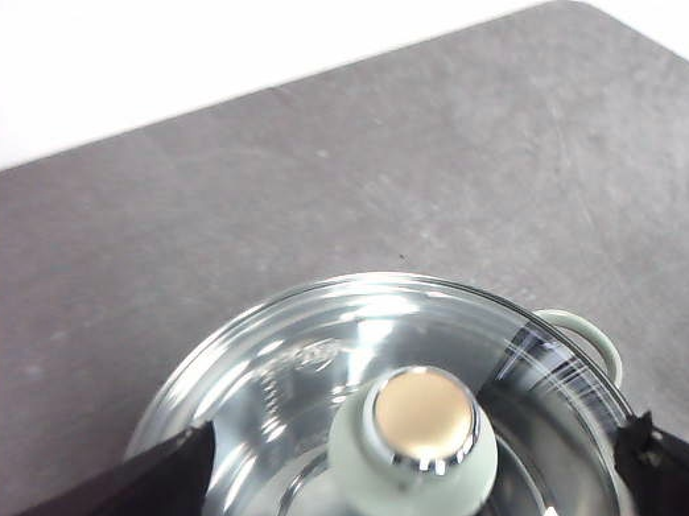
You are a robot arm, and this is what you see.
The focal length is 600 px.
Input: What is the two-direction offset between the gripper axis and the lid? Report lengths in millimetres.
Output: Left: 2 mm, down: 66 mm.
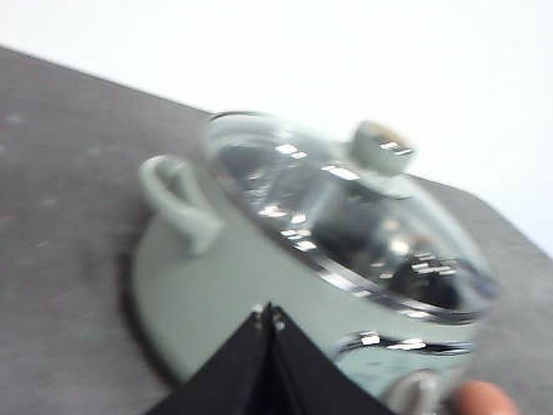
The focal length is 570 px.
Input: What is the two-direction offset between the gripper axis and the egg? Report lengths in millimetres.
Output: Right: 182 mm, down: 254 mm.
